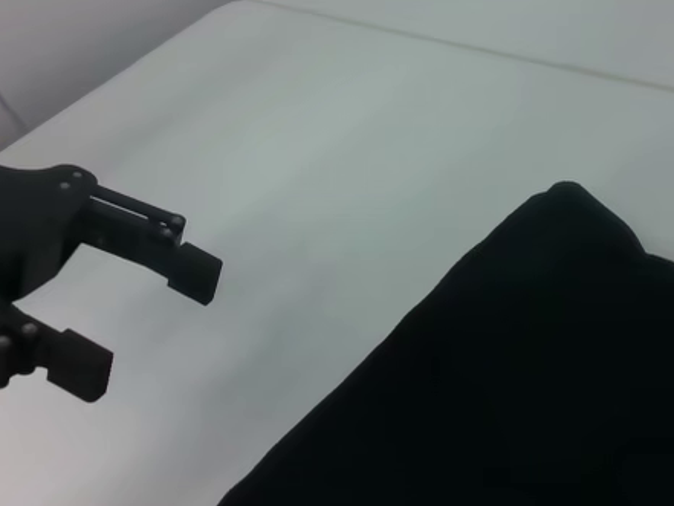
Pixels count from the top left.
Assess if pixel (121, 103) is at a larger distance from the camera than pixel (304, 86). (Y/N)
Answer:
Y.
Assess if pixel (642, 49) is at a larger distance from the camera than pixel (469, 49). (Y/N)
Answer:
N.
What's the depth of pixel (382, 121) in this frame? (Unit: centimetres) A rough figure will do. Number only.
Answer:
58
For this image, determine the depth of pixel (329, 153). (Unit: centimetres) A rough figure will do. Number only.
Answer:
58
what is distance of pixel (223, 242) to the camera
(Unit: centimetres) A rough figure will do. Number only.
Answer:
55
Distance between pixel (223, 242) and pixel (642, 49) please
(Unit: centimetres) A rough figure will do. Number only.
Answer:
27
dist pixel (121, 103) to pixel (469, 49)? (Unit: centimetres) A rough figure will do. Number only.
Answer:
30
